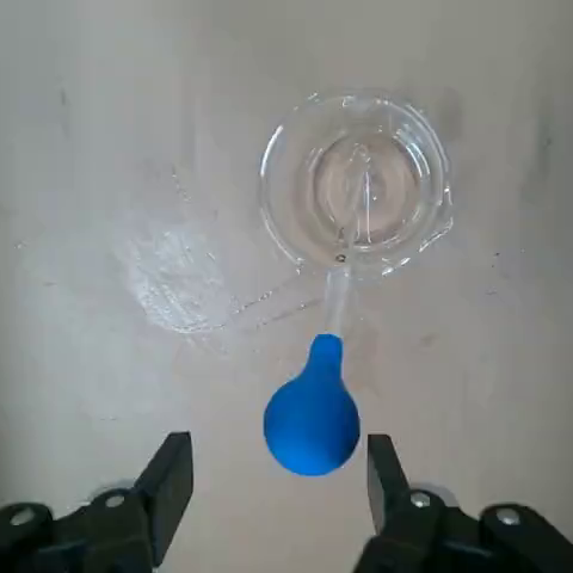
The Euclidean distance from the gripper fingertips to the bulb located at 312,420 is 0.7 in.
